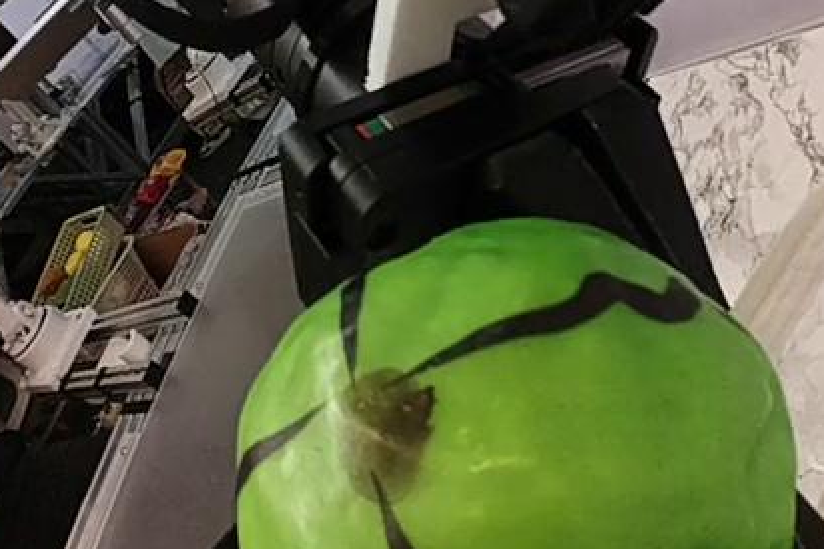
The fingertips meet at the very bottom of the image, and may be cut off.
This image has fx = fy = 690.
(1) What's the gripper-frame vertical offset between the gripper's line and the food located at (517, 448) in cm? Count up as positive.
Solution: +4.0
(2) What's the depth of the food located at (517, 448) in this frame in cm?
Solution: 5.9
